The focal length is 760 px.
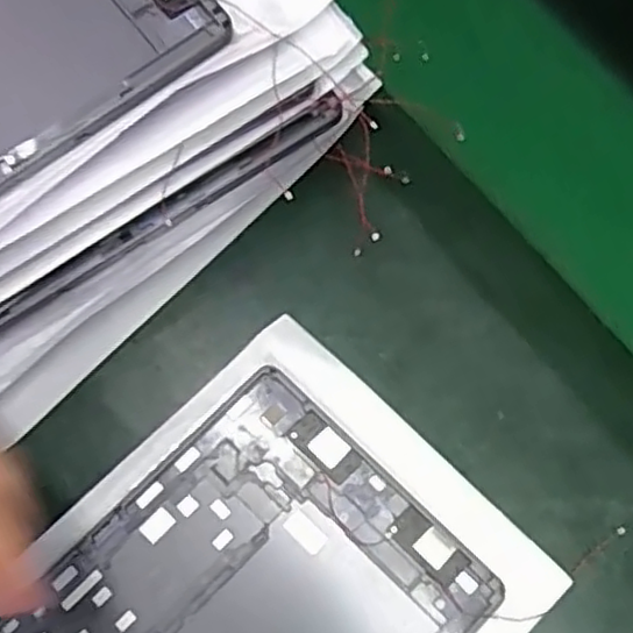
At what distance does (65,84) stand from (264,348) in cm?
15.2

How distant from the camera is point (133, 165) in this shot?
361 mm

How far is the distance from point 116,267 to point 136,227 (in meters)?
0.022

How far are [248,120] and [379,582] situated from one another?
0.232 m

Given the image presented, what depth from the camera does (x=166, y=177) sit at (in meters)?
0.372

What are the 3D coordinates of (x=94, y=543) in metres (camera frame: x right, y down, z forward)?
(-0.108, 0.112, 0.368)

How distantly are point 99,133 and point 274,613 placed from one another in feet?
0.778

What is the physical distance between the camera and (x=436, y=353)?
39.8 cm

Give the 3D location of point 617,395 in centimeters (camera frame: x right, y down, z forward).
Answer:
(15.8, 4.2, 38.9)

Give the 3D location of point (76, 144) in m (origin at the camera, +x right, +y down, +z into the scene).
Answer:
(-0.107, -0.075, 0.358)

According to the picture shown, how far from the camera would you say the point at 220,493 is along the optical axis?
1.235 feet

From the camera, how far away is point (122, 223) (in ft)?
1.223

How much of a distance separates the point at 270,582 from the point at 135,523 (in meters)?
0.073

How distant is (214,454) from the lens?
1.254 feet

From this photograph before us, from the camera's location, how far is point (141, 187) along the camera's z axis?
0.368m

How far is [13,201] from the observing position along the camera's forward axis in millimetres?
348

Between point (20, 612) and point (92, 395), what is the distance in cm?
11.1

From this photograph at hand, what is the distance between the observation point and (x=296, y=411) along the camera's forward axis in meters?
0.388
